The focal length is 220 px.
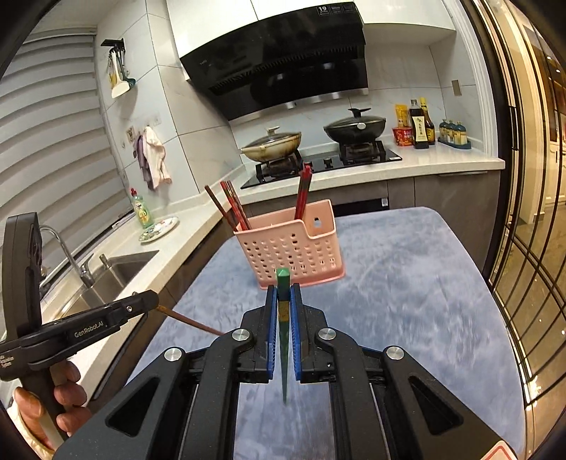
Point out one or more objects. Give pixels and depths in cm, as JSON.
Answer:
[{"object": "green chopstick", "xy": [283, 283], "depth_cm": 11.3}]

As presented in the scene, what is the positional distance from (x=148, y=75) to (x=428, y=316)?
1.314m

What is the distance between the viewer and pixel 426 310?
288 mm

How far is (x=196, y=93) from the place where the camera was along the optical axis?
95.7cm

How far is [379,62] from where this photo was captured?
92.6 cm

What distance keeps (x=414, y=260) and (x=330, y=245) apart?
18.6 centimetres

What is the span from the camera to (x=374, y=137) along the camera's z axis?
907 mm

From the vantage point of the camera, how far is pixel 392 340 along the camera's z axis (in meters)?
0.272

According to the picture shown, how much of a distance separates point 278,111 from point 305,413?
4.736 feet

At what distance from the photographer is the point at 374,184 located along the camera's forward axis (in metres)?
0.804

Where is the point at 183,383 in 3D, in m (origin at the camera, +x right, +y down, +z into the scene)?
(-0.034, 0.049, 0.056)

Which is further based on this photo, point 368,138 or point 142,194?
point 142,194

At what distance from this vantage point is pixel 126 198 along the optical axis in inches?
41.04

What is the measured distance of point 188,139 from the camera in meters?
0.900

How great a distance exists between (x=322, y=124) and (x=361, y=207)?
0.688 meters

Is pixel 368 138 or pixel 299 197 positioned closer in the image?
pixel 299 197

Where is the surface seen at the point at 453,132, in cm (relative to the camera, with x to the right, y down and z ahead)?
(92.2, -57.6, 82.2)
